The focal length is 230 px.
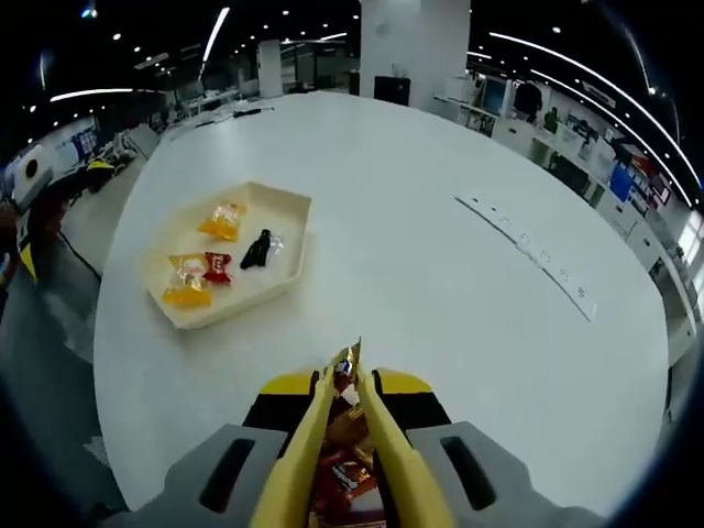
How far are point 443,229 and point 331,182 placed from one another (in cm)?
18.8

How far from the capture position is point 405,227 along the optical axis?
28.2 centimetres

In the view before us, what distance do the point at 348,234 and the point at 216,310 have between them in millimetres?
166

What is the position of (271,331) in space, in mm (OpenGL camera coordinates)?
(-66, -53, -188)

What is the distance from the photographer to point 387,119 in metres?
0.690

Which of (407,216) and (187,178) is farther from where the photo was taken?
(187,178)

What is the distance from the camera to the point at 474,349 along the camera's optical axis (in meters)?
0.177

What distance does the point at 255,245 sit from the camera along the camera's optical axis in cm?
23.4

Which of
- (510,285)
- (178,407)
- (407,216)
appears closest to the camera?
(178,407)

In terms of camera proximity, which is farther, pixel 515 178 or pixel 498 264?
pixel 515 178

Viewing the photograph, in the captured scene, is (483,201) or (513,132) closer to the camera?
(483,201)

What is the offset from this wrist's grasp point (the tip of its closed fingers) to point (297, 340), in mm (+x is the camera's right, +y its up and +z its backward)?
(-53, -3, -57)

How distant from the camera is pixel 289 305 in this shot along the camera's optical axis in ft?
0.675

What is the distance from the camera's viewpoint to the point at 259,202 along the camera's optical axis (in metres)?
0.293

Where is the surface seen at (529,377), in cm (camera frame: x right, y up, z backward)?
(17.1, -10.2, -15.1)

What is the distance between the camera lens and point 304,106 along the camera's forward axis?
34.89 inches

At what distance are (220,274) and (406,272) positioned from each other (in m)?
0.187

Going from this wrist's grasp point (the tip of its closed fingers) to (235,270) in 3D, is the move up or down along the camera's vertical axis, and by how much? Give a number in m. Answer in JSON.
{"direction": "up", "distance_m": 0.055}

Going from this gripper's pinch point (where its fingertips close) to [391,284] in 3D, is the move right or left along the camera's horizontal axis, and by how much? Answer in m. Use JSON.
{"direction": "right", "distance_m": 0.031}

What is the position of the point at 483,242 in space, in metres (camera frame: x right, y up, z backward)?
(0.179, 0.036, -0.269)

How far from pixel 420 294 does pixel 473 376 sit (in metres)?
0.094

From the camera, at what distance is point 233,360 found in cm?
16.8

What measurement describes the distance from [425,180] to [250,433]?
1.350 feet

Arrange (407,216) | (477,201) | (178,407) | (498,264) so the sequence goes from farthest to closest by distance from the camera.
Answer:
1. (477,201)
2. (407,216)
3. (498,264)
4. (178,407)

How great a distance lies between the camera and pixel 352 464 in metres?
0.109

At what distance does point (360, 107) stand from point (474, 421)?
109.9 centimetres

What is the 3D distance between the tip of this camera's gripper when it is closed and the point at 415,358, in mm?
66
